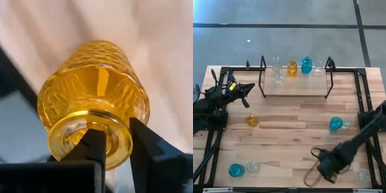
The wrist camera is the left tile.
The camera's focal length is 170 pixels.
Query: What's the straight distance from the amber vase near [94, 102] over to pixel [30, 60]? Answer in a sentence.
Result: From the amber vase near [94, 102] to pixel [30, 60] it is 5.1 inches.
Query: What is the direct line distance between pixel [88, 158] and pixel [171, 94]? Answer in a sentence.
Result: In the real scene, pixel [88, 158] and pixel [171, 94] are separated by 5.9 inches, point to point.
Query: For this image, is the camera closer to pixel [93, 93] or not, when compared with pixel [30, 60]?
Result: Yes.
Query: Could you estimate how far pixel [160, 69] is from the camera? Answer in a sentence.
Result: The estimated depth of pixel [160, 69] from the camera is 6.8 inches.
Query: Could you figure out which of pixel [171, 94] and the amber vase near [94, 102] is farther away? Answer in a sentence.
Result: Out of pixel [171, 94] and the amber vase near [94, 102], the one further from the camera is pixel [171, 94].
Query: In three-dimensional space, how far apart are pixel [156, 117] and pixel [165, 170]? Answer in a sentence.
Result: distance from pixel [156, 117] to pixel [165, 170] is roughly 6.2 inches
Query: Give me the range from the camera to pixel [156, 117]. Answer in a sentence.
Result: The camera sees pixel [156, 117] at a depth of 8.0 inches.
